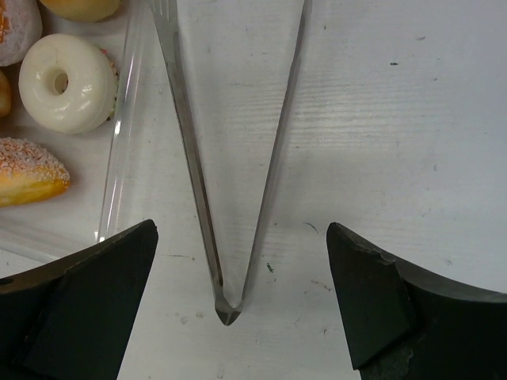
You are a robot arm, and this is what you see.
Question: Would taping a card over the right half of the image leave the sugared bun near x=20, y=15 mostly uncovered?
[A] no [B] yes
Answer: B

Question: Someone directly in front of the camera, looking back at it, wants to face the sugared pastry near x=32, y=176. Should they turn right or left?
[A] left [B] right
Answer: B

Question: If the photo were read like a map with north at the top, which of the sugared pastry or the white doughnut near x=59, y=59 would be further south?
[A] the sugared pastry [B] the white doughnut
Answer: A

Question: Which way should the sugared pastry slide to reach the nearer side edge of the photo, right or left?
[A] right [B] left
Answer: B

